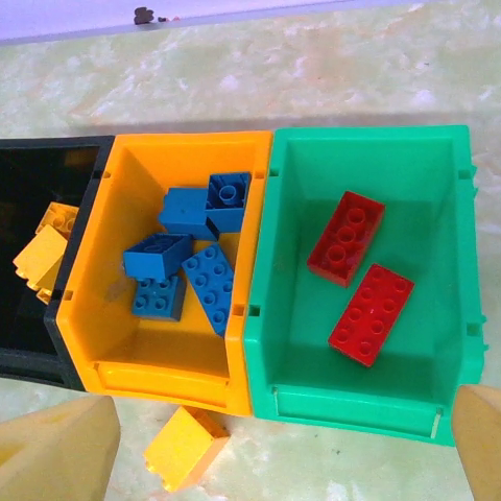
To line up with the gripper, the orange lego @ x=184, y=449 must be moved to the right in this image.
On the horizontal axis of the image, the gripper is positioned relative to the orange bin @ x=209, y=360 on the right.
The way the orange bin @ x=209, y=360 must go, vertically in the frame, to land at the orange lego @ x=184, y=449 is down.
